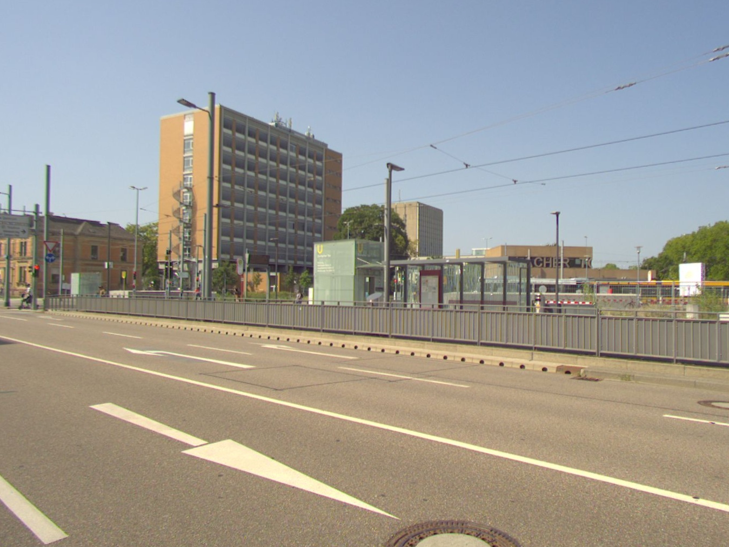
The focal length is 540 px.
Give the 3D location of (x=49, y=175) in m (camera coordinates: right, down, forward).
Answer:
(-20.07, -6.11, 36.22)

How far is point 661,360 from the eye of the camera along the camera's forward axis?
973 centimetres

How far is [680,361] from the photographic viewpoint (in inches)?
369

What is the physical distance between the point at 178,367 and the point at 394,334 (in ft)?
19.6

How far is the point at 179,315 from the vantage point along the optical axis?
22.9 meters

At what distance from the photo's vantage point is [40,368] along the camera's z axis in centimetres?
994

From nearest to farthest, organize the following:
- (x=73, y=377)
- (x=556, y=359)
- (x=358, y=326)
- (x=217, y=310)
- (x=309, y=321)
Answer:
1. (x=73, y=377)
2. (x=556, y=359)
3. (x=358, y=326)
4. (x=309, y=321)
5. (x=217, y=310)

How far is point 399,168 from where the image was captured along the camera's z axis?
15.0 metres

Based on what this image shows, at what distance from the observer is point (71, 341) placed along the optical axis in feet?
50.5

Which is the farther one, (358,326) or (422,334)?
(358,326)

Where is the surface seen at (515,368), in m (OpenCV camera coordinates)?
(3.14, 1.92, 10.95)

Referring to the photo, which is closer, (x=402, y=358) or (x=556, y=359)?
(x=556, y=359)

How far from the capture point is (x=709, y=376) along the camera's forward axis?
29.2 feet

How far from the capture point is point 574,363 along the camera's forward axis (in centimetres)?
1059

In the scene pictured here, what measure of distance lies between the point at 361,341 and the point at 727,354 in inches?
348

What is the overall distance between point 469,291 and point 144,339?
14412 mm

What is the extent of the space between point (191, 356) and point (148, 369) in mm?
2126

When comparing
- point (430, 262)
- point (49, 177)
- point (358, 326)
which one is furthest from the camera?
point (49, 177)

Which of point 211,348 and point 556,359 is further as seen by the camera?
point 211,348

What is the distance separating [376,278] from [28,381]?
25.4 meters

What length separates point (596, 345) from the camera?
10378 millimetres

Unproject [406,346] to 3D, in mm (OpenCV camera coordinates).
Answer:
(1097, 1814, 13832)

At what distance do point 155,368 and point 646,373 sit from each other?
883 centimetres
